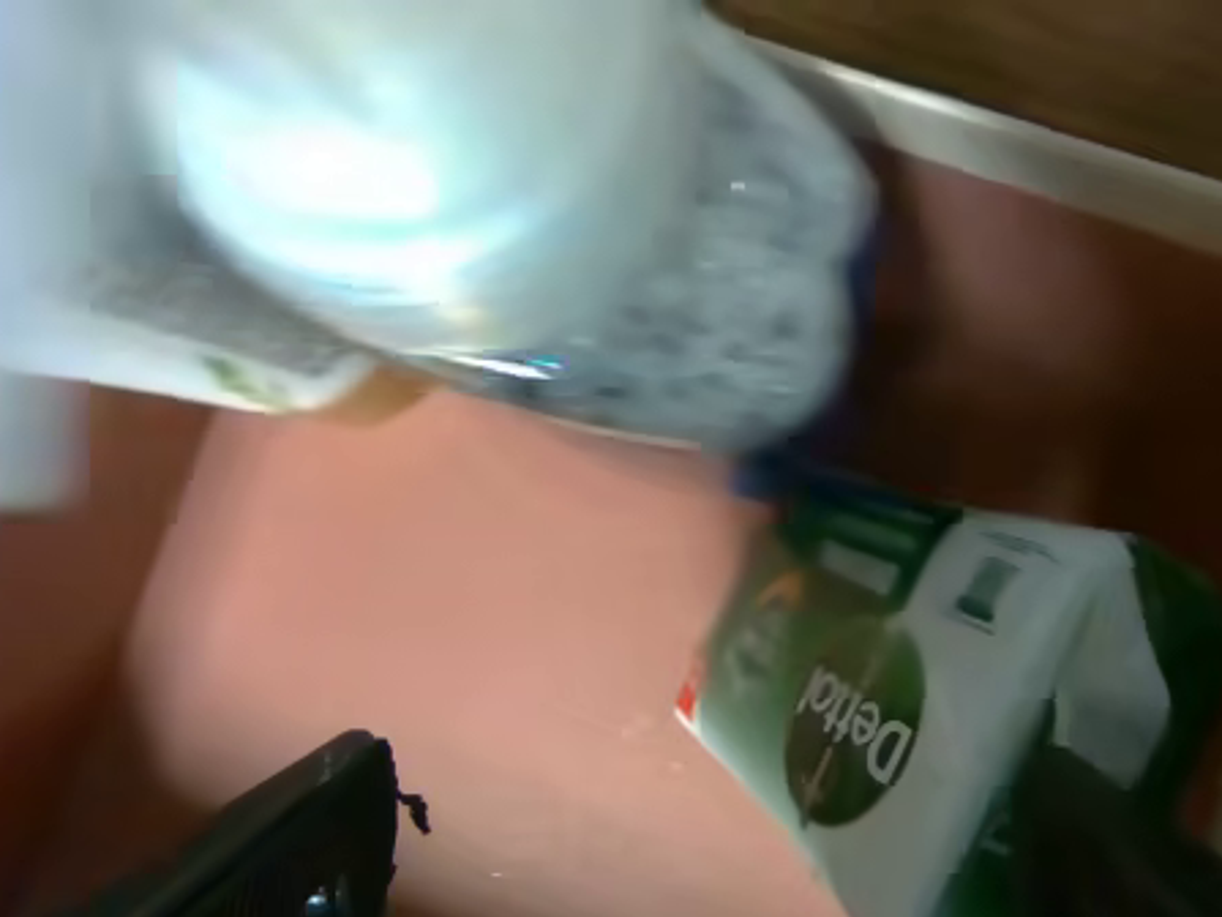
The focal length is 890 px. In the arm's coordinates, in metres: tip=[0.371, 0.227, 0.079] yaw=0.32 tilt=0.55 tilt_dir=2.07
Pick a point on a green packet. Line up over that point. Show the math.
Green packet: pixel (923, 724)
Going straight down, the gripper lands at: (741, 702)
Gap right in the picture ≈ 0.026 m
Gap up in the picture ≈ 0.008 m (as if seen from straight overhead; perspective puts the point's pixel below the landing spot)
Picture right, in the arm's axes = (cos(yaw), sin(yaw)) = (cos(0.32), sin(0.32)) = (0.949, 0.315)
Picture up, in the arm's axes = (-sin(yaw), cos(yaw)) = (-0.315, 0.949)
Move = gap right × picture right + gap up × picture up = 0.026 × (0.949, 0.315) + 0.008 × (-0.315, 0.949) = (0.022, 0.016) m
Target = tip + move = (0.371, 0.227) + (0.022, 0.016) = (0.393, 0.243) m
Distance to move = √(0.022² + 0.016²) = 0.027 m
Lined up before the move (within 0.02 m)? 0.027 ≥ 0.02, so no
